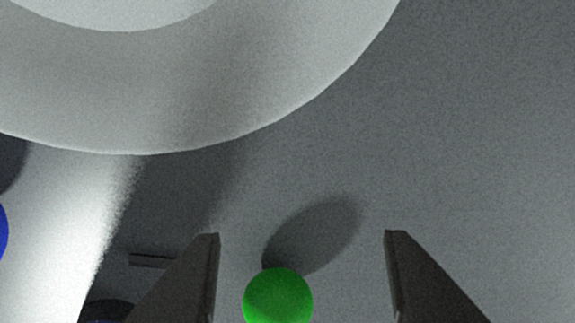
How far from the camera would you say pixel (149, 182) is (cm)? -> The camera is 27.8 centimetres from pixel (149, 182).
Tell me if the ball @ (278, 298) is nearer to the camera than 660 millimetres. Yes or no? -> Yes
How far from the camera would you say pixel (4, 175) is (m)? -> It's roughly 0.273 metres from the lens.
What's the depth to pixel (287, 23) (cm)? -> Maybe 20.6 centimetres.
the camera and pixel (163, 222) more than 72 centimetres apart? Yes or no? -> No
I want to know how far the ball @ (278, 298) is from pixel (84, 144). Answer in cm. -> ~12.9 centimetres
